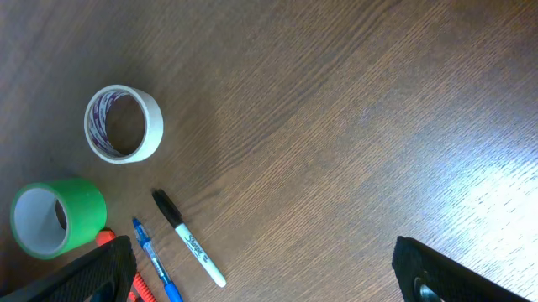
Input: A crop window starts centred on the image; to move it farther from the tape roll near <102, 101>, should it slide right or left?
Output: Right.
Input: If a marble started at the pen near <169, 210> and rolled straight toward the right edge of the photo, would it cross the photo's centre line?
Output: Yes.
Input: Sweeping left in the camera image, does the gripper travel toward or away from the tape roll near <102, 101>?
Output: Toward.
